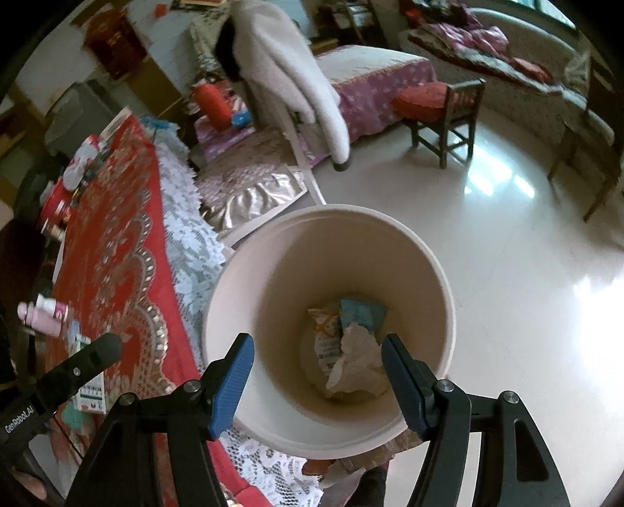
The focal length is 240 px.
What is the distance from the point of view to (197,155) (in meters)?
1.071

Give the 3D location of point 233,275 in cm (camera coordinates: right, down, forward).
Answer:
(-10.0, -0.2, 28.8)

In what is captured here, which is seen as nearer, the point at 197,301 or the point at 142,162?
the point at 197,301

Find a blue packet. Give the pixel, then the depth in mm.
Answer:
(362, 312), 430 mm

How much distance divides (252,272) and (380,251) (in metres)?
0.165

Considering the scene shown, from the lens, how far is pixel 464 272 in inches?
33.30

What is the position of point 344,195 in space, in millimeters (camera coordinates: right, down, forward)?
(153, -417, 1168)

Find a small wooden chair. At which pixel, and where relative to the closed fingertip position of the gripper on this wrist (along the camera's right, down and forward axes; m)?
[444, 113], offset (0.574, -0.759, 0.634)

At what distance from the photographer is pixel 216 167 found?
2.753ft

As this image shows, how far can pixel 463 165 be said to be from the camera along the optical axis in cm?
103.9

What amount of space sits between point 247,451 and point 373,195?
115.2 cm

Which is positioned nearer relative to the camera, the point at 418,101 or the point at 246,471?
the point at 246,471

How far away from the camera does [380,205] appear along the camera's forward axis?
1.083 m

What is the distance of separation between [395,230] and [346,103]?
1196mm

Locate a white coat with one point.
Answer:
(288, 70)

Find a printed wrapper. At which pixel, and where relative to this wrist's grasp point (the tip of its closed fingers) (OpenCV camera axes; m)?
(325, 335), offset (0.020, 0.068, 0.298)

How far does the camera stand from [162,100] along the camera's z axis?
1.655 metres

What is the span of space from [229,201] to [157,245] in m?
0.461

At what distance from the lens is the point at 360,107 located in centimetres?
108.5

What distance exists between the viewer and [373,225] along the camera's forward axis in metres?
0.254

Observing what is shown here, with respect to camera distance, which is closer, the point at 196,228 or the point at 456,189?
the point at 196,228

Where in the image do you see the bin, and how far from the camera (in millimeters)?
(332, 241), 312 millimeters

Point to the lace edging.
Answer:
(192, 241)
